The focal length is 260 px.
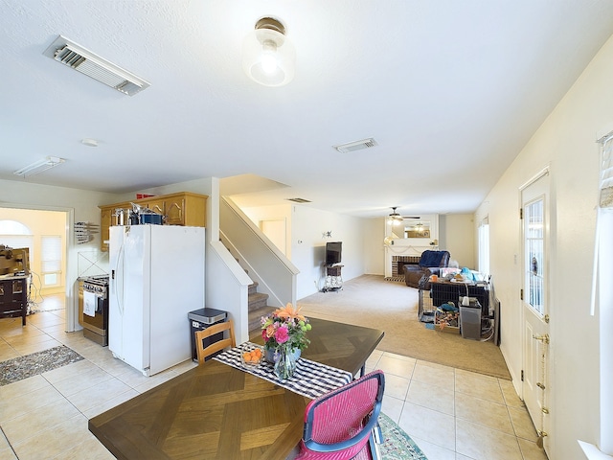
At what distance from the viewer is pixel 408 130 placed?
2.06m

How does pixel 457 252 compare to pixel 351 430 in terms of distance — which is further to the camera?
pixel 457 252

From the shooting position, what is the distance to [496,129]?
6.68 feet

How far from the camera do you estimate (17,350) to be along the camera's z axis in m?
3.58

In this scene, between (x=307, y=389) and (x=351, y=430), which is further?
(x=307, y=389)

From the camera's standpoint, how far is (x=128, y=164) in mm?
2961

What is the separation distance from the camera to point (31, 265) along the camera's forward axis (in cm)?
679

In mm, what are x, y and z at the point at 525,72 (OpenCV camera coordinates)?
(1118, -805, 1327)

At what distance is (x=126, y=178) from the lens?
3648 mm

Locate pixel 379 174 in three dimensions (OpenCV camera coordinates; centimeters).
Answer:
(98, -74, 347)

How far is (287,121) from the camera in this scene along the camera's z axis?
6.15 feet

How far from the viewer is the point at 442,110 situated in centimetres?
172

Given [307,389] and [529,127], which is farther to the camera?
[529,127]

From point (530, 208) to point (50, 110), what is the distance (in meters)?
3.75

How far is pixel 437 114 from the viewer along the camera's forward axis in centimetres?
178

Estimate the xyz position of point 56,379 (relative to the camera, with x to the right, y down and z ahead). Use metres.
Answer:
(-2.75, 1.64, 2.86)

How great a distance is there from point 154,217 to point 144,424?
2.55 meters

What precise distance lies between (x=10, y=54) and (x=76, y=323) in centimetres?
466

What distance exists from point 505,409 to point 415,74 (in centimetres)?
290

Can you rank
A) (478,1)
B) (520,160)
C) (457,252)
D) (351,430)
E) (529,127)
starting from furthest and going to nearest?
(457,252) > (520,160) > (529,127) > (351,430) > (478,1)

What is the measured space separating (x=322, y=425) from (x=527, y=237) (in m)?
2.42

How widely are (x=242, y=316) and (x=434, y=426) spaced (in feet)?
7.43

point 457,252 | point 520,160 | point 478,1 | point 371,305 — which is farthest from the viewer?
point 457,252
